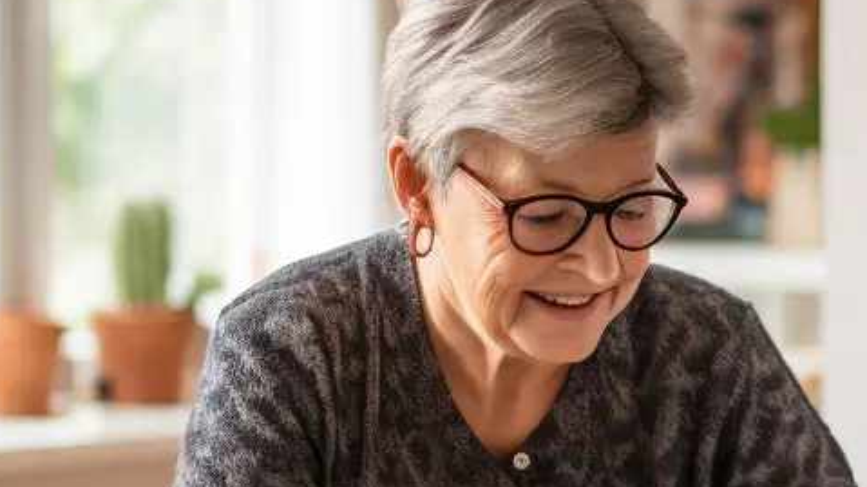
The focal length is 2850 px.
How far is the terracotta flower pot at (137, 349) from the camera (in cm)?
519.1
